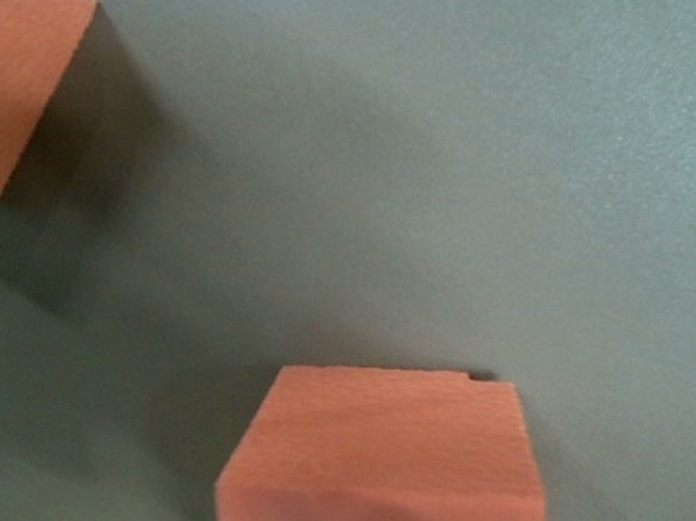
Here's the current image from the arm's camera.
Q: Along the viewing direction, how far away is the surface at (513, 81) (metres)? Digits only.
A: 0.157
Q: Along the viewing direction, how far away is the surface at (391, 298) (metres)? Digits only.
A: 0.170
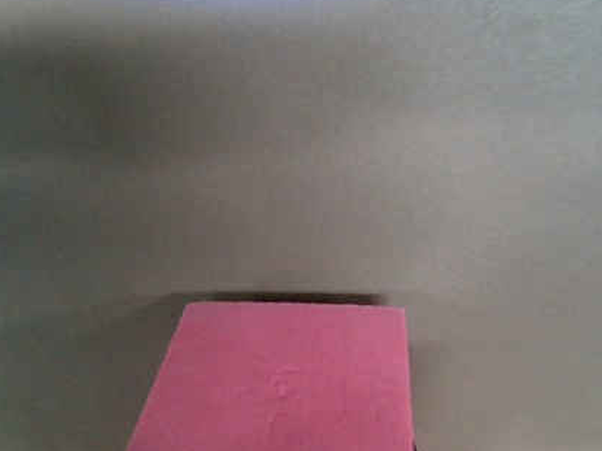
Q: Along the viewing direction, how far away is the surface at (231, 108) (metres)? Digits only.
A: 0.145
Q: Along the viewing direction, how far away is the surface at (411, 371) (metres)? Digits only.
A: 0.172
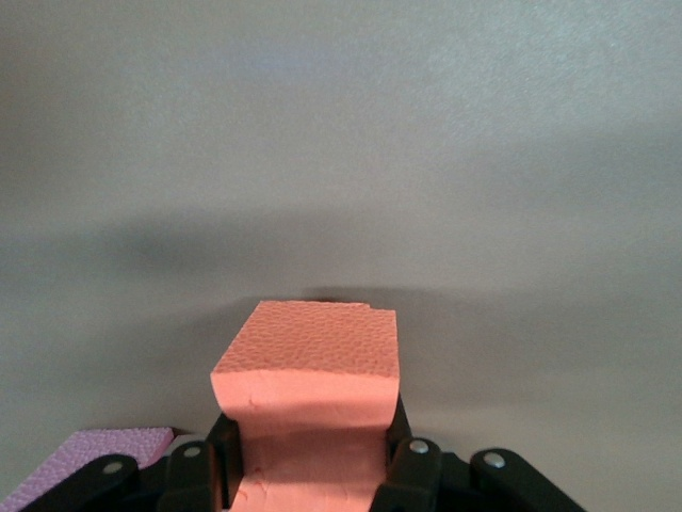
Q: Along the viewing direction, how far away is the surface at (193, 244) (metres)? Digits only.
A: 0.205
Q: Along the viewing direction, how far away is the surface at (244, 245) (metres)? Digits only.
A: 0.203
